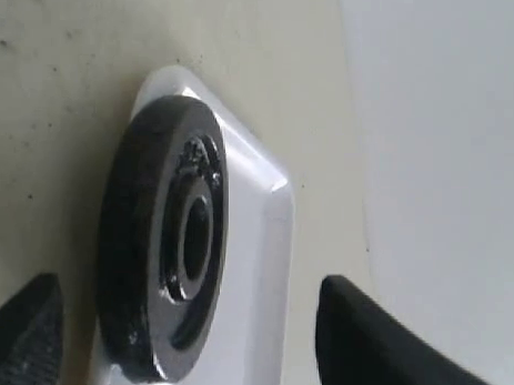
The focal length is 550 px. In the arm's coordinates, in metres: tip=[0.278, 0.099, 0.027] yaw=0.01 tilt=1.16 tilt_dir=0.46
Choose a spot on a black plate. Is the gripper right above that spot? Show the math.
Black plate: at (141, 254)
Spot straight below the gripper: (29, 290)
Offset right in the image ≈ 0.009 m
Offset up in the image ≈ 0.010 m
Image right, in the arm's axes = (cos(yaw), sin(yaw)) = (cos(0.01), sin(0.01)) = (1.000, 0.010)
Image up, in the arm's axes = (-sin(yaw), cos(yaw)) = (-0.010, 1.000)
Move = offset right · image right + offset up · image up = 0.009 · (1.000, 0.010) + 0.010 · (-0.010, 1.000) = (0.009, 0.010) m
Goal = tip + move = (0.278, 0.099) + (0.009, 0.010) = (0.287, 0.109) m
Distance to move = √(0.009² + 0.010²) = 0.013 m
Lined up (within 0.02 m)? 0.013 < 0.02, so yes
